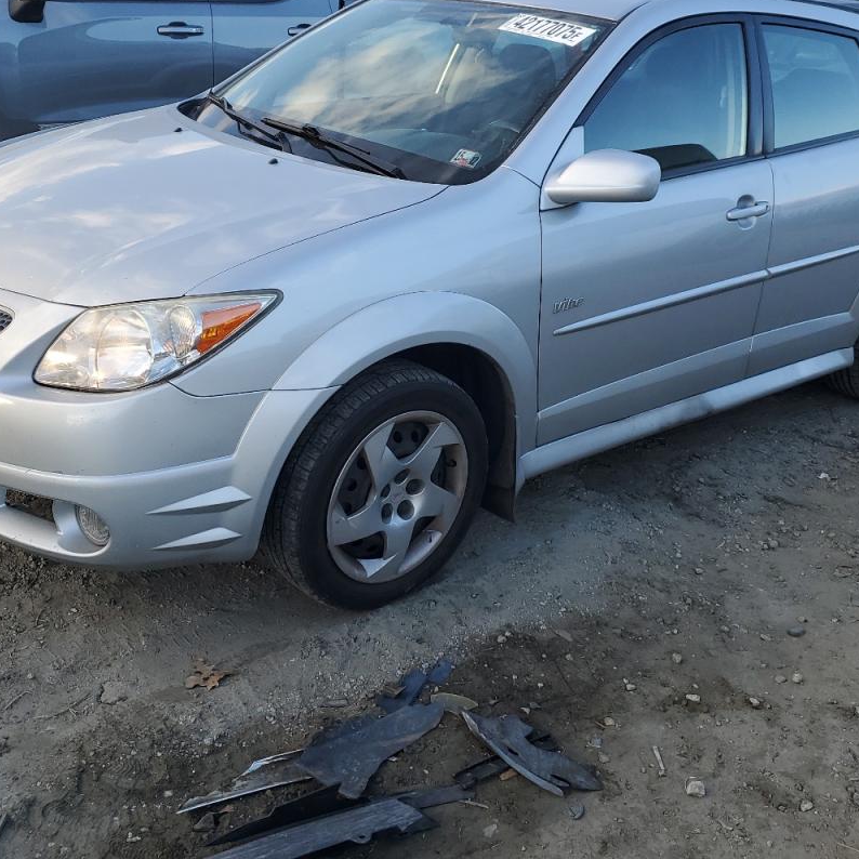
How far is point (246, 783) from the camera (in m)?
2.471
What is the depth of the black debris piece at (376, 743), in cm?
258.0
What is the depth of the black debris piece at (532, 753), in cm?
261.5
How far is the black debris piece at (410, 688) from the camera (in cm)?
286.5
